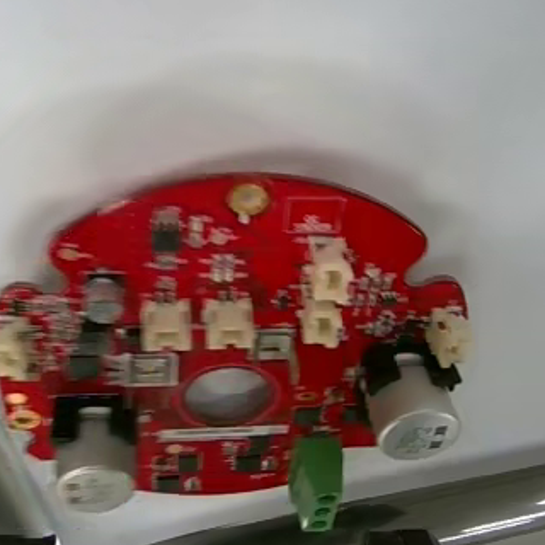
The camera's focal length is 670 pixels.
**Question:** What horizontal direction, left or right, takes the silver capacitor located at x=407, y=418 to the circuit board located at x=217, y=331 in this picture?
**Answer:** left

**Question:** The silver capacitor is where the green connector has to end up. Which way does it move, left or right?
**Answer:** right

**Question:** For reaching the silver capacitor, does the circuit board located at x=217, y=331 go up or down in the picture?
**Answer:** down

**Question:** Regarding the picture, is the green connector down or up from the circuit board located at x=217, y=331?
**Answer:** down

